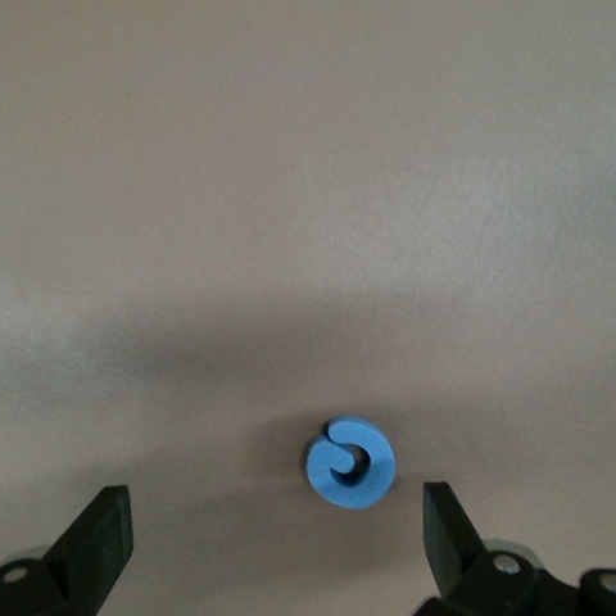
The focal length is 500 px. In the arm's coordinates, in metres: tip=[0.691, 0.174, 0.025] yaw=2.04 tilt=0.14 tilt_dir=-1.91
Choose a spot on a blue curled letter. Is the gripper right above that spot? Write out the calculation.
Blue curled letter: pixel (343, 481)
Going straight down, the gripper lands at: (289, 463)
Offset right in the image: about 0.021 m
Offset up in the image: about -0.006 m
Image right, in the arm's axes = (cos(yaw), sin(yaw)) = (cos(2.04), sin(2.04)) = (-0.452, 0.892)
Image up, in the arm's axes = (-sin(yaw), cos(yaw)) = (-0.892, -0.452)
Move = offset right * image right + offset up * image up = 0.021 * (-0.452, 0.892) + (-0.006) * (-0.892, -0.452) = (-0.004, 0.021) m
Target = tip + move = (0.691, 0.174) + (-0.004, 0.021) = (0.687, 0.195) m
Distance to move = sqrt((-0.004)^2 + 0.021^2) = 0.021 m
Lined up (within 0.02 m)? 0.021 >= 0.02, so no
